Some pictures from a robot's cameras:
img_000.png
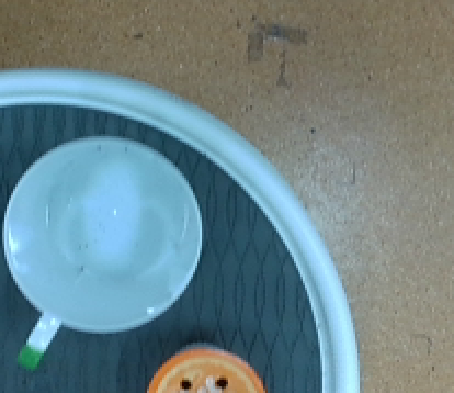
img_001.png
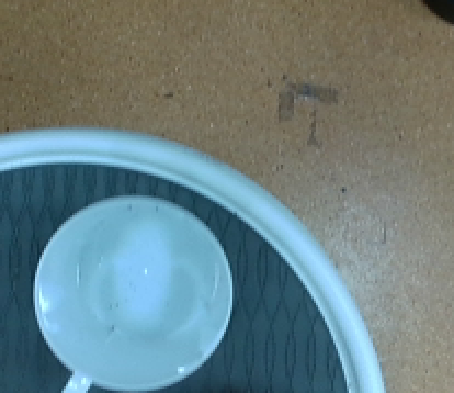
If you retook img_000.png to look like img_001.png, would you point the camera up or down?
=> Up
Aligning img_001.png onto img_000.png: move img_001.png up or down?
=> Up
